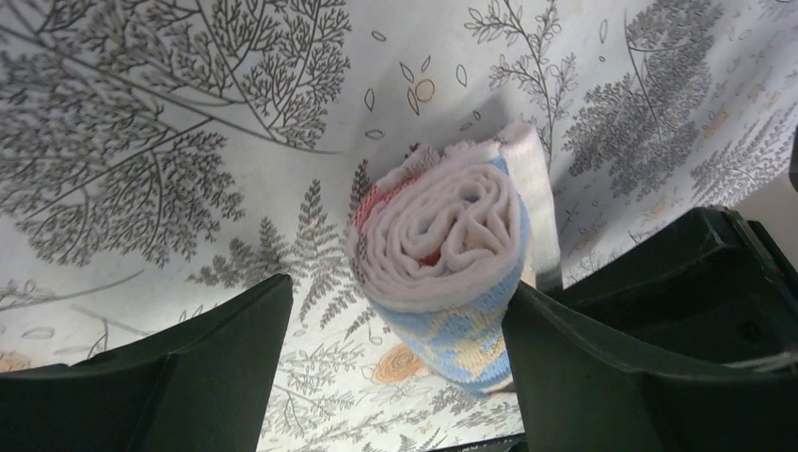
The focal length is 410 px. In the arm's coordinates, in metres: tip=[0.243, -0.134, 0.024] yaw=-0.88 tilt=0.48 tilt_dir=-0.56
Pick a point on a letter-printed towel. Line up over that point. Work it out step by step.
Letter-printed towel: pixel (442, 255)
Going straight down, the gripper lands at: (393, 283)
Error right in the picture ≈ 0.007 m
Error up in the picture ≈ 0.028 m
Picture right, in the arm's axes = (cos(yaw), sin(yaw)) = (cos(-0.88), sin(-0.88)) = (0.637, -0.771)
Picture up, in the arm's axes = (-sin(yaw), cos(yaw)) = (0.771, 0.637)
Move = error right × picture right + error up × picture up = 0.007 × (0.637, -0.771) + 0.028 × (0.771, 0.637) = (0.026, 0.012) m
Target = tip + move = (0.243, -0.134) + (0.026, 0.012) = (0.269, -0.122) m
Distance to move = √(0.026² + 0.012²) = 0.029 m
Lined up already (within 0.02 m)? 0.029 ≥ 0.02, so no
